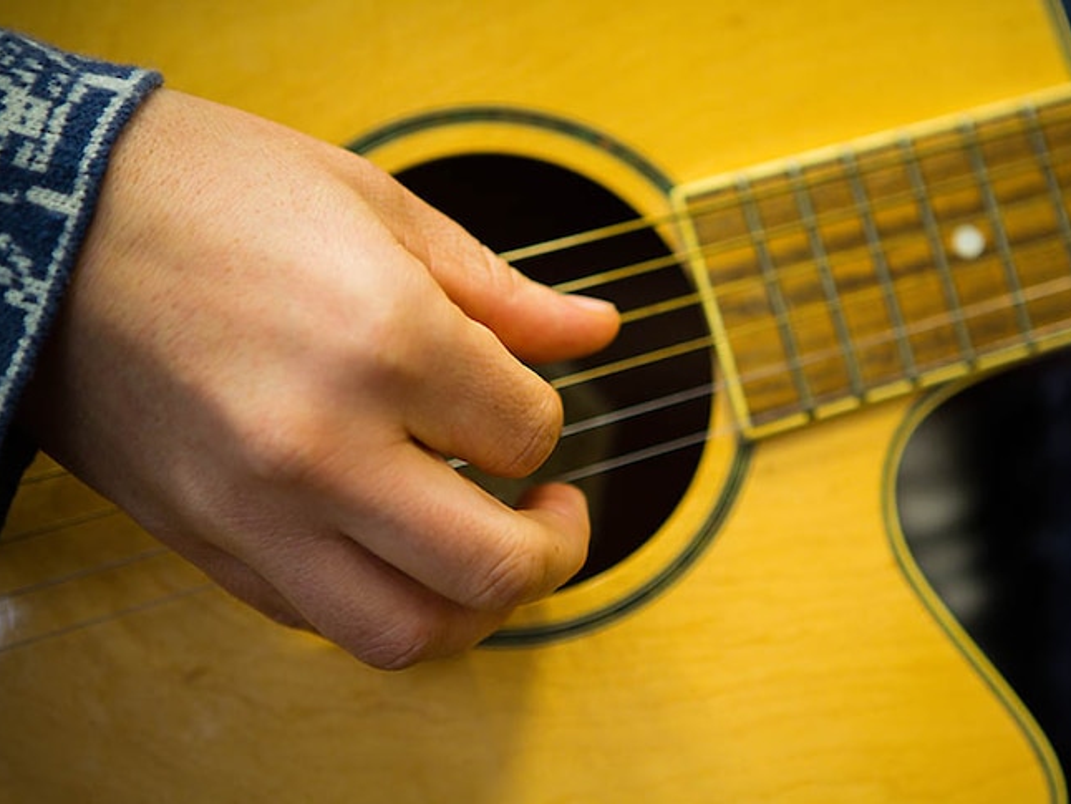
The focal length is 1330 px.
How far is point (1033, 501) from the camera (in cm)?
32.1
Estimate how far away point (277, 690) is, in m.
0.276
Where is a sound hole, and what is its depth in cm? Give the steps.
Pixel: (610, 406)
Endpoints: (521, 158), (667, 516)
Span in the image = √((667 − 521)² + (516 − 158)²) = 387 px
True span ≈ 8.7 cm
Depth = focal length × true span / span in the image = 1330 × 8.7 / 387 = 29.9 cm
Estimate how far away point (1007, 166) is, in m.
0.302
